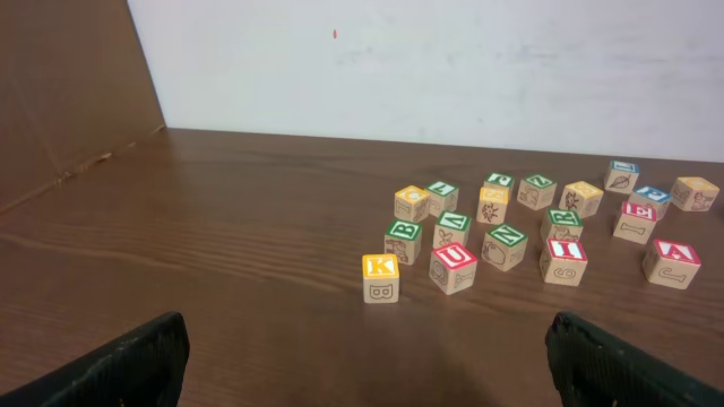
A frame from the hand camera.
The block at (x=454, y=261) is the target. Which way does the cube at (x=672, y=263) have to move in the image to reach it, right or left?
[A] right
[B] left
B
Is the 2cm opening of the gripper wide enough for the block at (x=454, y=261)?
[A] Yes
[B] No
B
